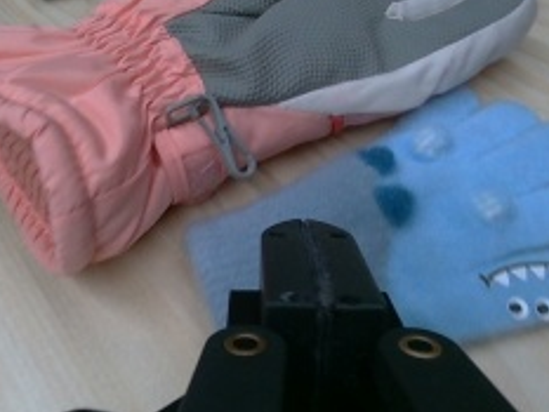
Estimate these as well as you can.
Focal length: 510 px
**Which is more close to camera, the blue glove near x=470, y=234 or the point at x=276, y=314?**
For the blue glove near x=470, y=234 versus the point at x=276, y=314, closer to the camera is the point at x=276, y=314.

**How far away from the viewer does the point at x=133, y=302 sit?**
The point at x=133, y=302 sits 15.5 centimeters from the camera.

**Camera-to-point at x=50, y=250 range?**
In camera coordinates, the point at x=50, y=250 has a depth of 14.7 centimeters.

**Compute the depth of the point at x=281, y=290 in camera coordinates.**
The camera is separated from the point at x=281, y=290 by 7.8 centimeters.

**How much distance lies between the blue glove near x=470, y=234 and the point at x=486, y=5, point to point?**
The point at x=486, y=5 lies at a distance from the blue glove near x=470, y=234 of about 8.0 centimeters.

